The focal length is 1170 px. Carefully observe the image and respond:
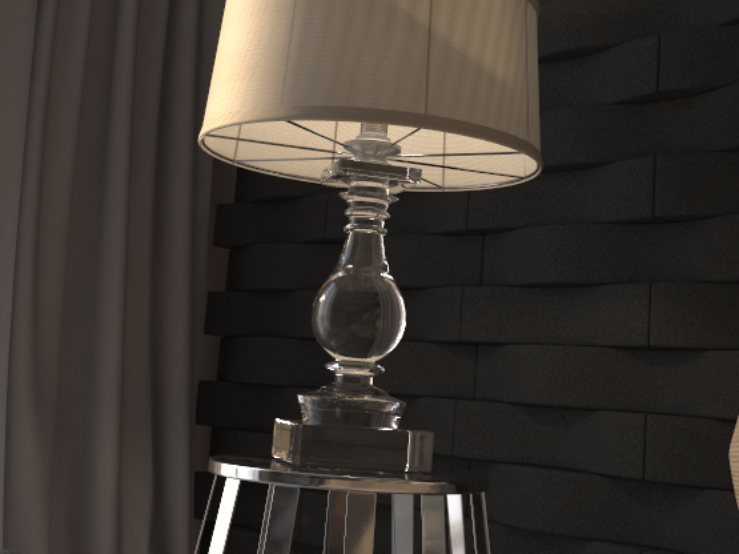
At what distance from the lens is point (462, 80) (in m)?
1.40

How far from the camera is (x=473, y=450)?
203cm

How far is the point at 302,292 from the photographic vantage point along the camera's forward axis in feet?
7.99

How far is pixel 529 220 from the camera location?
6.62 feet

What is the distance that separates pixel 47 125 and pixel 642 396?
1359 mm

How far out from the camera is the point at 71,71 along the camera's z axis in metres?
2.49

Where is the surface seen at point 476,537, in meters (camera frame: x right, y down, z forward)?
(0.13, 0.31, 1.44)

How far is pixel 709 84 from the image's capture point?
1.76 m

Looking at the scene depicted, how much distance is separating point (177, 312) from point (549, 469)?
103 centimetres

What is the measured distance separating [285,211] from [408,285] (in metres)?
0.47

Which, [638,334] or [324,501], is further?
[324,501]

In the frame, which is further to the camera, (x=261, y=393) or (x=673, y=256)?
(x=261, y=393)

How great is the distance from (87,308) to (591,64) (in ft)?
3.91

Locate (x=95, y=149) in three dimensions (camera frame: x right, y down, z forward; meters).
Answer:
(-0.60, -0.28, 2.58)

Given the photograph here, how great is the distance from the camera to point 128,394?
2.53 meters

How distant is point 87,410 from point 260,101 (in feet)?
4.03

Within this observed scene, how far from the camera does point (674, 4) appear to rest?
186 cm

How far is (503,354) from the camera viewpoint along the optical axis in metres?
2.03

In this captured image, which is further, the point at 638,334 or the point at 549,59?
the point at 549,59

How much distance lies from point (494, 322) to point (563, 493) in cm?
32

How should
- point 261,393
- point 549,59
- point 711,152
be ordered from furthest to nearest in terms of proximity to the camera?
point 261,393 > point 549,59 > point 711,152

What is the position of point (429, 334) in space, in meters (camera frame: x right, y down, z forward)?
(0.11, 0.11, 2.16)

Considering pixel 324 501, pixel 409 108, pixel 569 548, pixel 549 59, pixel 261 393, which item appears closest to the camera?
pixel 409 108
